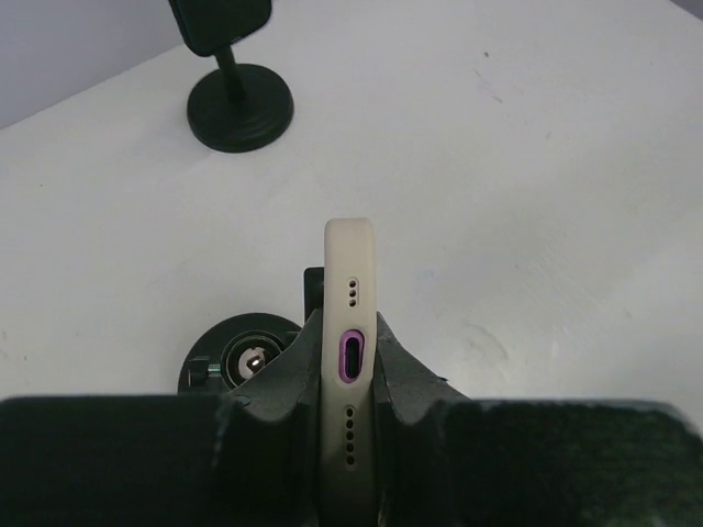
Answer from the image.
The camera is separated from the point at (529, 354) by 14 in.
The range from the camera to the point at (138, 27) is 18 in.
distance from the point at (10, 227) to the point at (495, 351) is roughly 18 in
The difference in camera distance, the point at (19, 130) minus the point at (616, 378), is 4 in.
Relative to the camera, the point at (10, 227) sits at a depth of 16 in.
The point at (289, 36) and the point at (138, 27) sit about 6 in from each other.
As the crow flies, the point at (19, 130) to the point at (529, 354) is 22 in.
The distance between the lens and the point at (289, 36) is 20 in.
